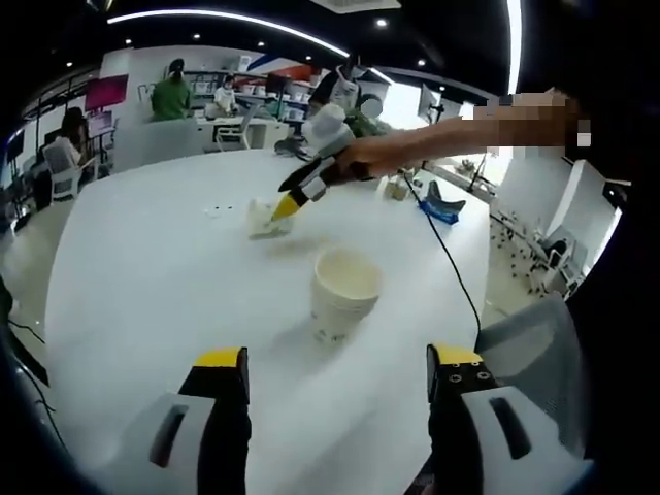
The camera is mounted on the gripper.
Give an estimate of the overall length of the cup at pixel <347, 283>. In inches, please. Approximately 4.4 in
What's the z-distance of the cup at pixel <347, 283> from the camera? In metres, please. Approximately 0.243 m
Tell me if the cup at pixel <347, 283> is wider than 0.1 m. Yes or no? No
